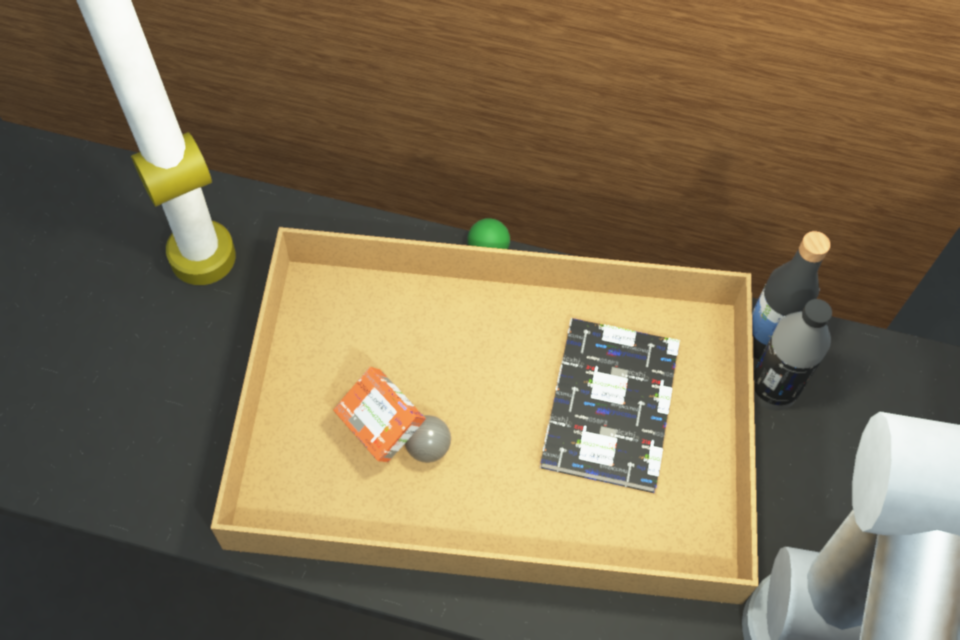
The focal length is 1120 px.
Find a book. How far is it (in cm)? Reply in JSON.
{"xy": [611, 405], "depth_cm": 137.1}
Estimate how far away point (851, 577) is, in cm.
102.5
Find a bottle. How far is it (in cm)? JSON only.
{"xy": [792, 356], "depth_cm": 127.8}
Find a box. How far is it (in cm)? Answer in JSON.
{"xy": [379, 414], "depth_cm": 130.1}
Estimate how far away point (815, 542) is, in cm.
131.3
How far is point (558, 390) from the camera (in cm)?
137.9
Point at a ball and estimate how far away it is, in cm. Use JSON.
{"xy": [489, 235], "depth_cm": 144.7}
